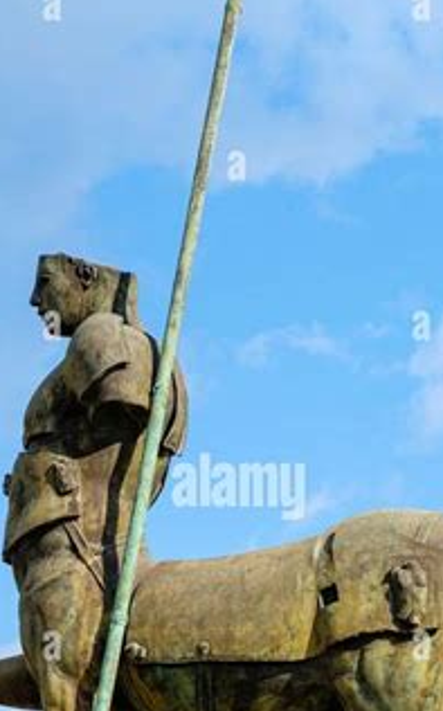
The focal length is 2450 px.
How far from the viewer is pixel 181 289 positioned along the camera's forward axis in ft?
39.0

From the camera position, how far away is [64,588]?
11526 millimetres

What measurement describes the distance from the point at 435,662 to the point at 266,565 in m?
0.96

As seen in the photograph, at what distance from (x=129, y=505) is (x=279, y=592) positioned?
96 centimetres

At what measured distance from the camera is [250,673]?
441 inches

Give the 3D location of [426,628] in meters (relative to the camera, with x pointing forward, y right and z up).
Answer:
(10.97, 0.92, -1.23)

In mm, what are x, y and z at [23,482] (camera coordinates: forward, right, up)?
(11885, -959, -615)

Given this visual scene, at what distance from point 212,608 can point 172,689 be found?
0.43 m

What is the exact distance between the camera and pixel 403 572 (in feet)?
36.3

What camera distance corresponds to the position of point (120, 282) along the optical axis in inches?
485

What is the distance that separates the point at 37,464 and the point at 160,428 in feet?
2.19

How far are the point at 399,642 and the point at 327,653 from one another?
36cm

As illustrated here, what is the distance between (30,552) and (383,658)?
1876mm

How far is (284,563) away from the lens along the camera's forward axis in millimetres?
11380

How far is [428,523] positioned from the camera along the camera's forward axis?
11.3 m

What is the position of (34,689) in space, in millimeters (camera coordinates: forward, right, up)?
(11823, -906, -1617)

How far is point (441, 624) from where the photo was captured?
11.0m

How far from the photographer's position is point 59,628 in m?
11.5
